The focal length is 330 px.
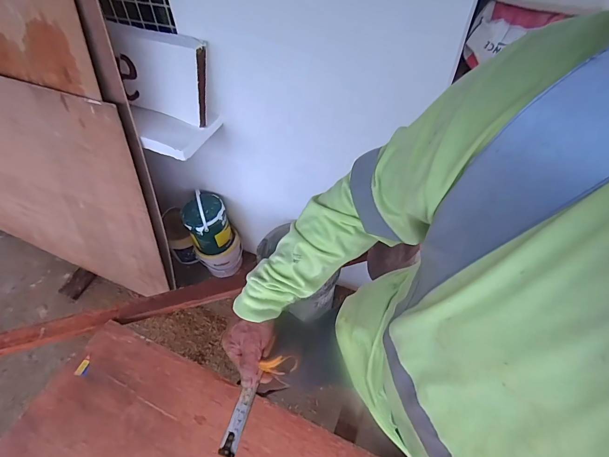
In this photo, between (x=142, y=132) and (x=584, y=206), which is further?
(x=142, y=132)

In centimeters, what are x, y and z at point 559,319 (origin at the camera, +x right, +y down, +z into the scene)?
(12.6, 4.5, 16.3)

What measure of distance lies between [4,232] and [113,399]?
64.25 inches

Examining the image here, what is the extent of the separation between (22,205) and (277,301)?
66.19 inches

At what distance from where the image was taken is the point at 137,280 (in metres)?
1.445

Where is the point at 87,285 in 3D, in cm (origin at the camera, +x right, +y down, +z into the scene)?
(-104.0, 27.1, 157.7)

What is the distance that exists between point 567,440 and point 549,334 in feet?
0.256

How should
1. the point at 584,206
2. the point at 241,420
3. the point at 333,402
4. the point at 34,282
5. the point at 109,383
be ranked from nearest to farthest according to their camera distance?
the point at 584,206 < the point at 241,420 < the point at 109,383 < the point at 333,402 < the point at 34,282

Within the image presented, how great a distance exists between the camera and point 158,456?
68.4 cm

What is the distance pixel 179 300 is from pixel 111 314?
18.0 centimetres

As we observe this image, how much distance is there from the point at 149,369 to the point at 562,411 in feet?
2.798

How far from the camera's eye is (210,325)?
4.739 feet

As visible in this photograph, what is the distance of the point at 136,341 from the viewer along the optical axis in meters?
0.854

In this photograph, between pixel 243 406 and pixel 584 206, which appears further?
pixel 243 406

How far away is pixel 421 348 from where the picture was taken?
27.5 centimetres

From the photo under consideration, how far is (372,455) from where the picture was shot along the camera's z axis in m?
0.679

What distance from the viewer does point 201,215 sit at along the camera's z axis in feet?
4.307

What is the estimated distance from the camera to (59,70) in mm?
946

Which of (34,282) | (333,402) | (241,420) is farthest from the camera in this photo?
(34,282)

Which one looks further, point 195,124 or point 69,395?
point 195,124

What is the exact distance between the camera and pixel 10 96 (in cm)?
109.8

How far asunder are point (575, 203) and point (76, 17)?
3.584 ft

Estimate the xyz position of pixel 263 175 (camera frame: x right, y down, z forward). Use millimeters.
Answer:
(-171, -219, 1352)
